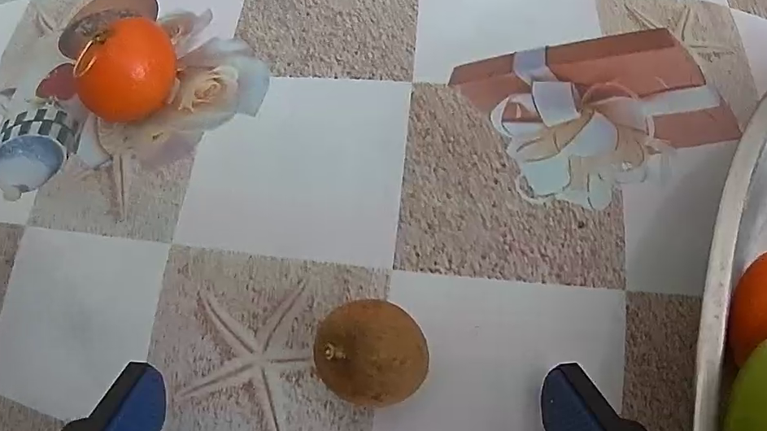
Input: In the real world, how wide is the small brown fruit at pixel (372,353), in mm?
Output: 25 millimeters
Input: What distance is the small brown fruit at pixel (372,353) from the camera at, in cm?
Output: 10.4 centimeters
